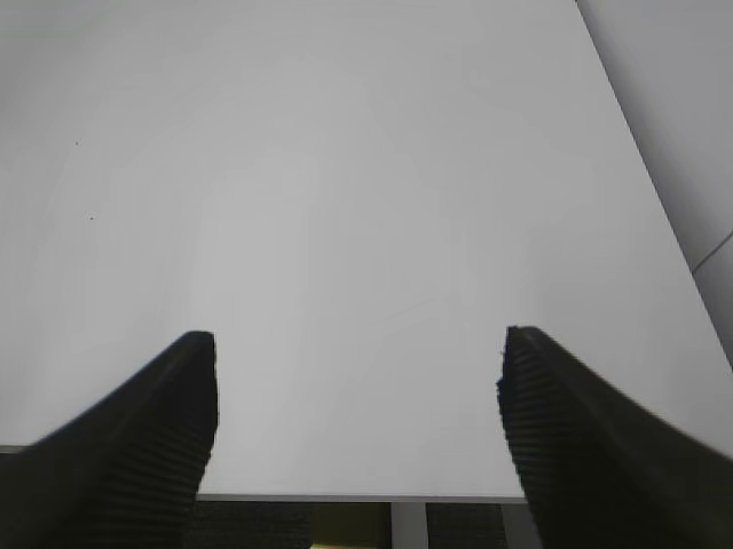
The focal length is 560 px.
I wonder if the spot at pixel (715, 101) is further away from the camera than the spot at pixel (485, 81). no
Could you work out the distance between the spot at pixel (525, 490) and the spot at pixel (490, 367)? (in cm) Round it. The spot at pixel (490, 367) lies at a distance from the spot at pixel (525, 490) of about 28 cm.
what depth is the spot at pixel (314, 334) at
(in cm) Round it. From the viewpoint of this photo, the spot at pixel (314, 334) is 38 cm away.
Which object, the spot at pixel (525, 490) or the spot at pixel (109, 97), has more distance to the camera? Checking the spot at pixel (525, 490) against the spot at pixel (109, 97), the farther from the camera turns out to be the spot at pixel (109, 97).
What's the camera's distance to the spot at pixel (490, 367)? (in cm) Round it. The estimated depth of the spot at pixel (490, 367) from the camera is 39 cm.
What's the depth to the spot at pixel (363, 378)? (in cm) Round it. From the viewpoint of this photo, the spot at pixel (363, 378) is 37 cm away.
